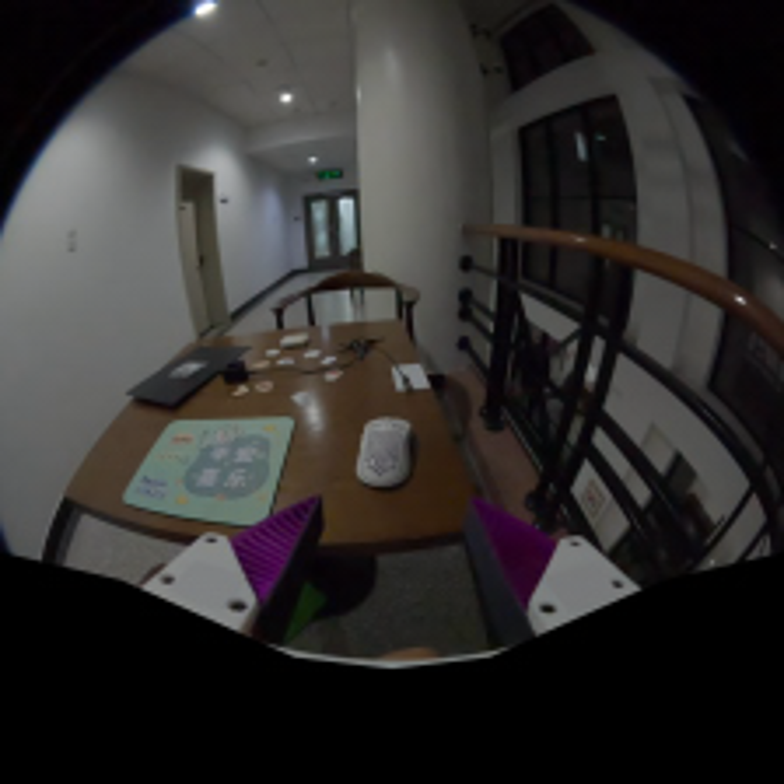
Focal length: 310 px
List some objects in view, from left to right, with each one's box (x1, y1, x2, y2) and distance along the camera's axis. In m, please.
- green mouse pad: [122, 416, 294, 525]; 0.366 m
- black laptop: [126, 346, 248, 410]; 0.626 m
- small black box: [224, 360, 248, 385]; 0.590 m
- wooden chair: [273, 270, 420, 340]; 1.483 m
- white computer mouse: [357, 416, 413, 486]; 0.377 m
- white paper piece: [392, 364, 430, 392]; 0.587 m

